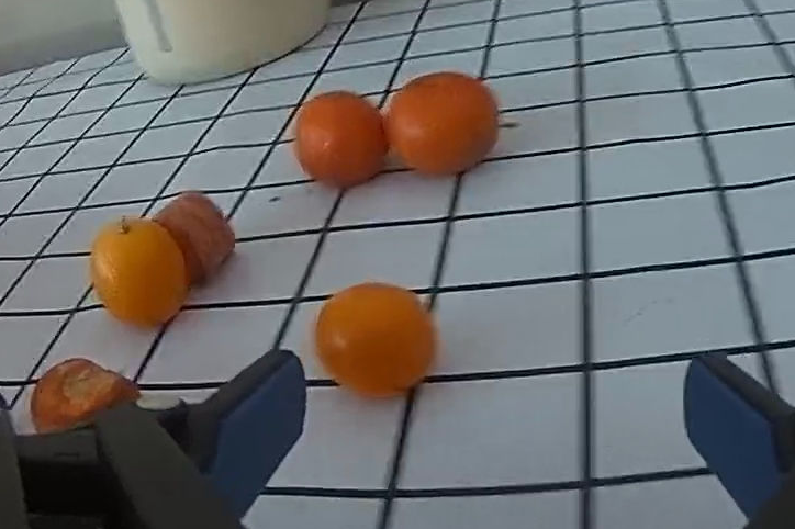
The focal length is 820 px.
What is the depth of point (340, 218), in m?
0.308
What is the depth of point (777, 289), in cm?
22.8
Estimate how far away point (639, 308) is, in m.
0.233
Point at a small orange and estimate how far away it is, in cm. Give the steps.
Position in the image: (374, 339)
Edge pixels: (314, 340), (435, 340)
Span in pixels = 435 - 314 = 121 px
Physical span: about 3.3 cm
Distance = focal length * physical span / span in pixels = 820 * 3.3 / 121 = 22.4 cm
